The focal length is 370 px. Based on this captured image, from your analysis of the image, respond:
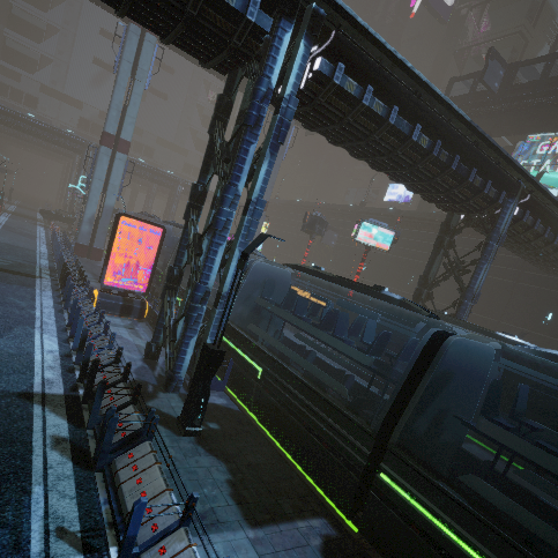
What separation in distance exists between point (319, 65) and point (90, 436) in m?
11.8

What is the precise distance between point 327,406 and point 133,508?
18.3 ft

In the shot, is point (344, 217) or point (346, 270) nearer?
point (346, 270)

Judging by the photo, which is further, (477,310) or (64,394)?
(477,310)

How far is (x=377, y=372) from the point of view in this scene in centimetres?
916

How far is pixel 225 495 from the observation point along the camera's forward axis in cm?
753

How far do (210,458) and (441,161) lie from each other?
1393cm

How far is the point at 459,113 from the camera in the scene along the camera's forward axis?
48.1 feet

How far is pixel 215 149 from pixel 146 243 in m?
17.9

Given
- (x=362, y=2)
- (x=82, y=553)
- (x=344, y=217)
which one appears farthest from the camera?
(x=362, y=2)

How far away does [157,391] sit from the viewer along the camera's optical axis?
11.2 metres

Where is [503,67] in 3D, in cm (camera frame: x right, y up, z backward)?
(1899, 1785, -3547)

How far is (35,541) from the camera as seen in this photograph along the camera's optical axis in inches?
195

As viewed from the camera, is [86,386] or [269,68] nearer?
[86,386]

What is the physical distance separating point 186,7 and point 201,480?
37.4ft

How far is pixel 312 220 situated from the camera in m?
30.5

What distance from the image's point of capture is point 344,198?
7067 centimetres

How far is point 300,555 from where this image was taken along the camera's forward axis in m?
6.62

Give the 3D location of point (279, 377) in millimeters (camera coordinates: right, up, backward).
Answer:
(-31, -3037, -11088)

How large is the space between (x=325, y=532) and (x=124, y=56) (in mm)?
33337

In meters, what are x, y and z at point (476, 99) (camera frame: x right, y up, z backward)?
(18.05, 16.29, -37.77)

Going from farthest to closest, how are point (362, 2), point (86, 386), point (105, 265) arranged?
point (362, 2) > point (105, 265) > point (86, 386)

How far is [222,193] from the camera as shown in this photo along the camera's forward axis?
10977 mm
